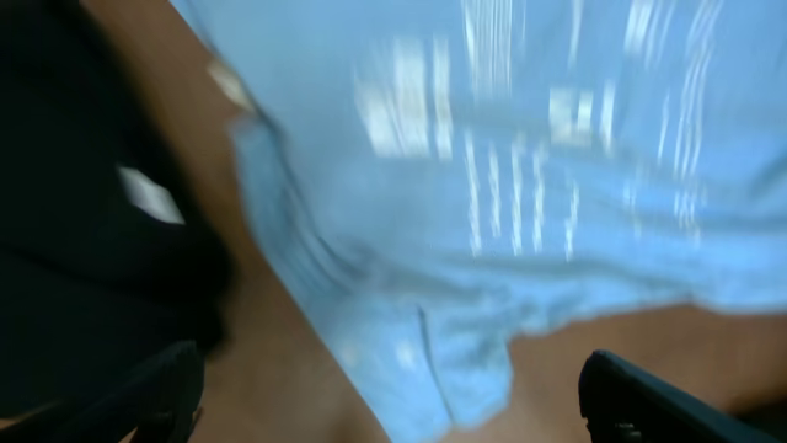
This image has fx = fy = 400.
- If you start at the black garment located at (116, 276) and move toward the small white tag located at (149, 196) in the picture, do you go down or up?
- Up.
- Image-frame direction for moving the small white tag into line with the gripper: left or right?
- Right.
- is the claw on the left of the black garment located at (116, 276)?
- No.
